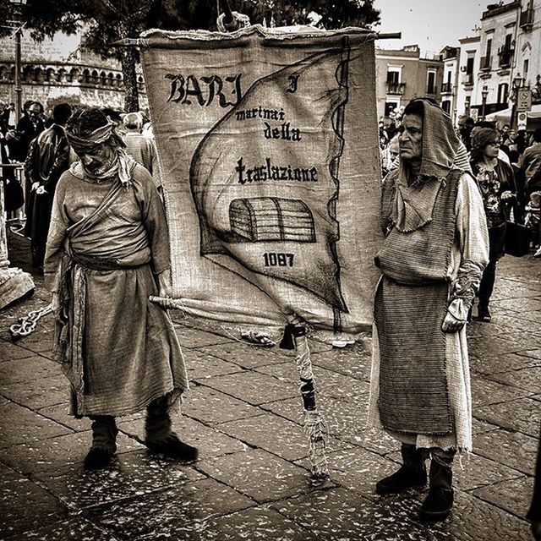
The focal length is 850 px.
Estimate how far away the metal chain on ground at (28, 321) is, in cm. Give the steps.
Endpoints: (12, 338), (51, 304)
True span ≈ 44.0 cm
Span in pixels = √((51 − 12)² + (338 − 304)²) = 52 px
Depth = focal length × true span / span in pixels = 850 × 44.0 / 52 = 719.2 cm
